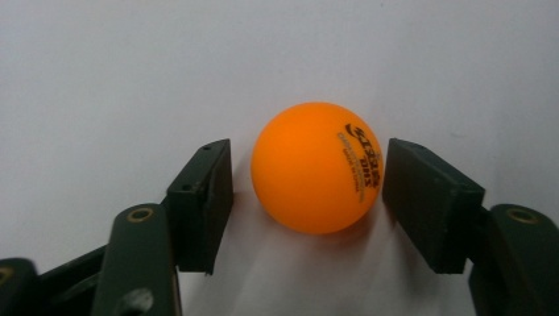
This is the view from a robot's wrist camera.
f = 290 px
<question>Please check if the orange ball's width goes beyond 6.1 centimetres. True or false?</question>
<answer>false</answer>
